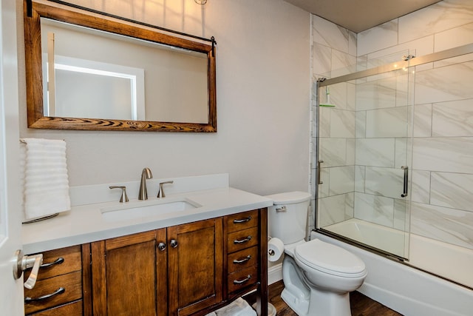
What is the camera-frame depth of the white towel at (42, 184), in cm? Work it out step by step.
Edge pixels: (44, 138), (47, 217)
Real size parallel to the image plane ≈ 35.8 cm
Apparent size = √((47 - 44)² + (217 - 138)²) = 79 px
Focal length ≈ 250 px
Distance from the camera = focal length · real size / apparent size = 250 · 35.8 / 79 = 113.3 cm
